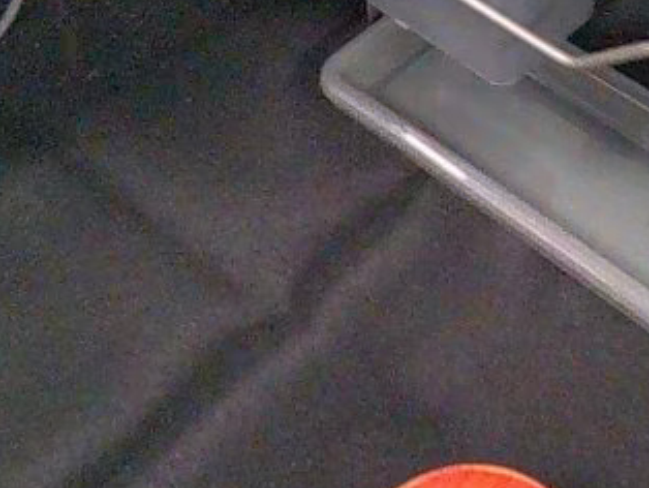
Query: Which of the spot at pixel <290, 54> and the spot at pixel <509, 352> is at the greater distance from the camera?
Result: The spot at pixel <290, 54>.
Query: Distance of the spot at pixel <631, 398> from the lens (inches)? No need to be exact.
Result: 9 in.
Query: At what distance from the camera does the spot at pixel <484, 340> appear (inches)? No need to be exact.
Result: 10 in.
Query: Can you tell how far the spot at pixel <1, 65> is from the camera (inches)? No need to be exact.
Result: 13 in.
Query: How far would I have to move to get from the spot at pixel <484, 340> to the spot at pixel <290, 54> in a straight line (inches)? No need to be exact.
Result: 5 in.
Query: What is the depth value of the spot at pixel <639, 92> (inches)? No need to be exact.
Result: 10 in.
